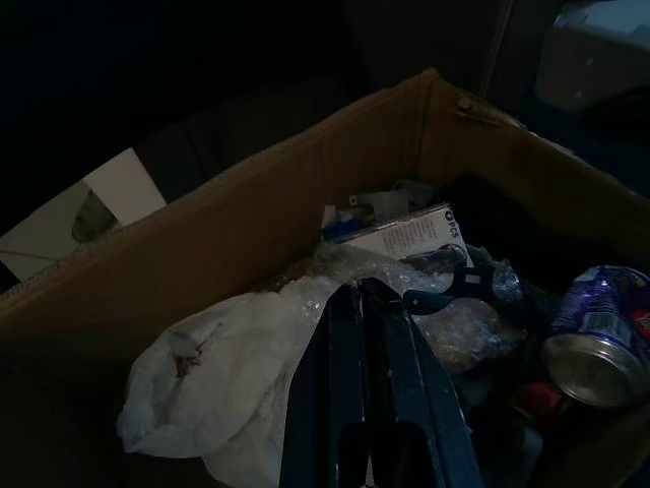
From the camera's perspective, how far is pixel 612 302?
0.278 meters

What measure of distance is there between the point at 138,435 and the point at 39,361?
0.088 metres

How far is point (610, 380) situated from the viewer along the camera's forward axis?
0.255 meters

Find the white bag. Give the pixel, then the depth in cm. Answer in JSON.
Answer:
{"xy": [224, 376], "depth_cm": 31.2}

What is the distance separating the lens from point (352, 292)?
97 mm

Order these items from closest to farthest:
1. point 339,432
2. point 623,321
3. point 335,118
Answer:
point 339,432, point 623,321, point 335,118

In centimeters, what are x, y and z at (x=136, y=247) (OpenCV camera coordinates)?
(-13.5, 0.4, 29.3)

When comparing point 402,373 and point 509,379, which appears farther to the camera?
point 509,379

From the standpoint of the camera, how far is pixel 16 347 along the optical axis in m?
0.276

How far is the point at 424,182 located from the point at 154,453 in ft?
1.132

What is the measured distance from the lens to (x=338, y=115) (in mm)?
351

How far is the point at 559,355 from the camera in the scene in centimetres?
27.3

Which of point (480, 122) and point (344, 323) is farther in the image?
point (480, 122)

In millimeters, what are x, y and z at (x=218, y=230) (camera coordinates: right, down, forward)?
(-87, -10, 332)

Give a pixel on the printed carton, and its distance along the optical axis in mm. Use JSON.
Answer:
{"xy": [406, 232], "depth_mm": 349}

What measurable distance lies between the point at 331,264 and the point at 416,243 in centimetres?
7.2

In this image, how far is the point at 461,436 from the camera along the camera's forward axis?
0.066 m

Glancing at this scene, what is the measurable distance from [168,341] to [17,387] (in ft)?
0.334

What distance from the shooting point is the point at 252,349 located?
315mm
